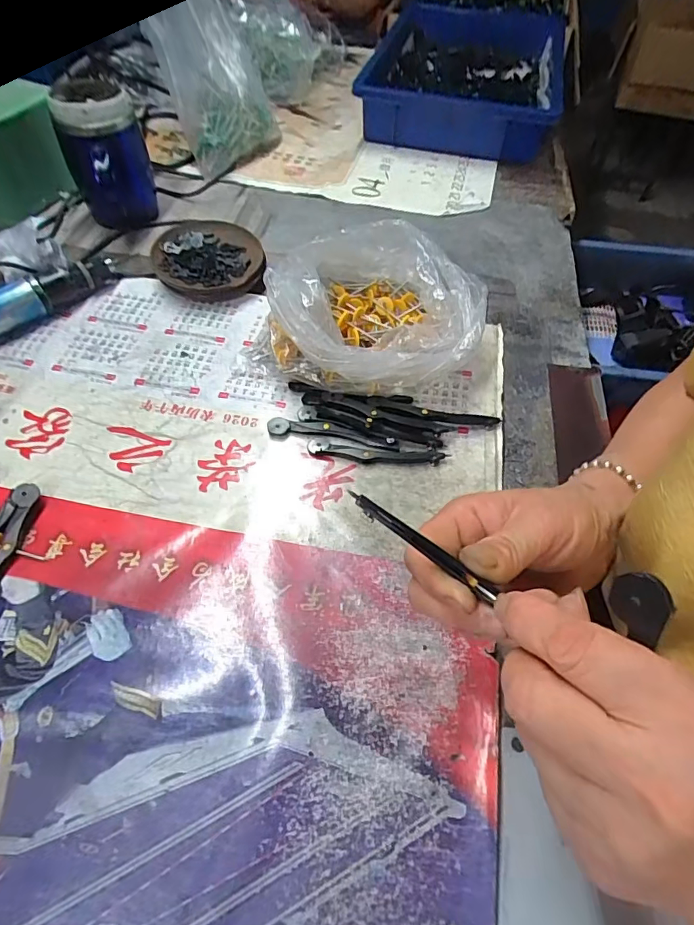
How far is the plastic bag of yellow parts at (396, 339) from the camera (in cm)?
44.9
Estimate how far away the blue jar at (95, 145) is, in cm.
54.5
